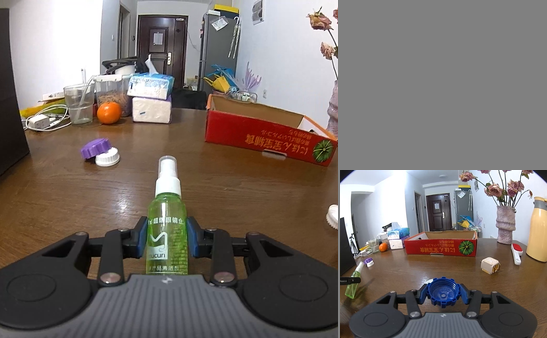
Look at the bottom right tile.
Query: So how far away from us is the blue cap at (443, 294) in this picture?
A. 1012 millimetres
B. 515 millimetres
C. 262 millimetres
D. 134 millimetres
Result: D
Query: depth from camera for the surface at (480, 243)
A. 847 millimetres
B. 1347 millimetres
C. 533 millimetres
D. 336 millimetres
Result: C
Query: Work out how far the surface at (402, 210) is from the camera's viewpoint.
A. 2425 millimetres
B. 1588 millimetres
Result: A
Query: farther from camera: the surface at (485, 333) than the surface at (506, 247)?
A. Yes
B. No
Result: B
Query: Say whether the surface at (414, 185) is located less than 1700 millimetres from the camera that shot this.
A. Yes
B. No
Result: B
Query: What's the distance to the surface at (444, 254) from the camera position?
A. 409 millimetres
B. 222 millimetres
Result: A
